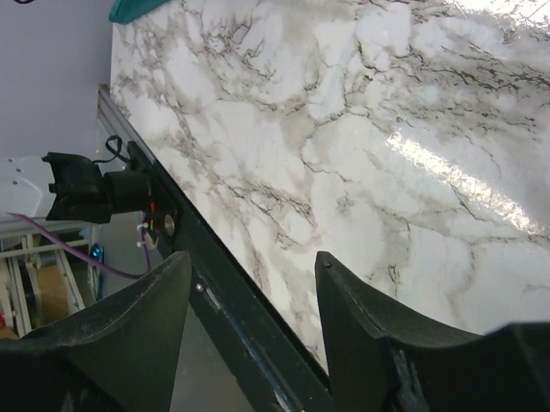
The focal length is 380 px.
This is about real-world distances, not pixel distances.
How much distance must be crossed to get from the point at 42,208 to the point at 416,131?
43.8cm

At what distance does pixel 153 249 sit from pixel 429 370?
0.599 metres

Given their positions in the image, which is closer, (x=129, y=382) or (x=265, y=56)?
(x=129, y=382)

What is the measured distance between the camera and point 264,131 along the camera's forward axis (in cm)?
34.7

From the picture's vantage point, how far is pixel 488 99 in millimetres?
198

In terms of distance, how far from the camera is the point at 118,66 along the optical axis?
24.86 inches

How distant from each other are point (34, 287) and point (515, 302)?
2.664 metres

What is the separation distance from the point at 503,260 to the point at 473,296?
28 millimetres

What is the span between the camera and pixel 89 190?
476 mm

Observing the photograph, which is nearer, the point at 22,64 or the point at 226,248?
the point at 226,248

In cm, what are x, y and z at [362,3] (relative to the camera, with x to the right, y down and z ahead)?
(5.8, -13.3, 24.9)

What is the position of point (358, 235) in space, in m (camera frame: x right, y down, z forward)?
(0.061, 0.021, 0.277)

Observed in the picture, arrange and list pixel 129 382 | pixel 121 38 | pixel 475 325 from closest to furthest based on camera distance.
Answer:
pixel 129 382, pixel 475 325, pixel 121 38

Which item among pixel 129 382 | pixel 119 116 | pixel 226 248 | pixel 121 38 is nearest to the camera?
pixel 129 382

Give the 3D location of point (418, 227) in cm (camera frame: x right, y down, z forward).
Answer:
(9.0, 1.4, 23.9)

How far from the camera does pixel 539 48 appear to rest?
17.9 cm

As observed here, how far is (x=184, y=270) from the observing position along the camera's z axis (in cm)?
13.7

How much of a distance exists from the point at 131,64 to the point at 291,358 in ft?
1.611

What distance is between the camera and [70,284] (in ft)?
7.837

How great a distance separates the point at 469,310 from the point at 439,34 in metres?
0.159

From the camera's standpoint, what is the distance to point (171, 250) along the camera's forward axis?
543 millimetres

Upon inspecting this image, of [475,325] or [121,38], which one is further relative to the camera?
[121,38]

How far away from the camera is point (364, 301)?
3.66 inches
